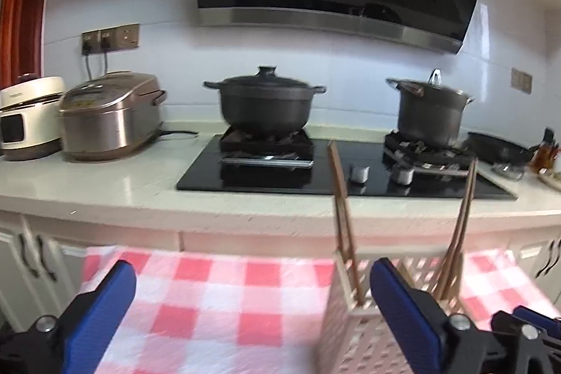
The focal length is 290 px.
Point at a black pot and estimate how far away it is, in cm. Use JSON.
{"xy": [263, 103], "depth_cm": 59.7}
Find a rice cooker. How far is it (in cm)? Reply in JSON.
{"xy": [29, 105], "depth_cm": 62.3}
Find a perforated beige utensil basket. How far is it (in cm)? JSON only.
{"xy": [359, 355], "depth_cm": 20.0}
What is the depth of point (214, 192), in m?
0.504
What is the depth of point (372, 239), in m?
0.454
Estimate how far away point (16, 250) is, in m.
0.522
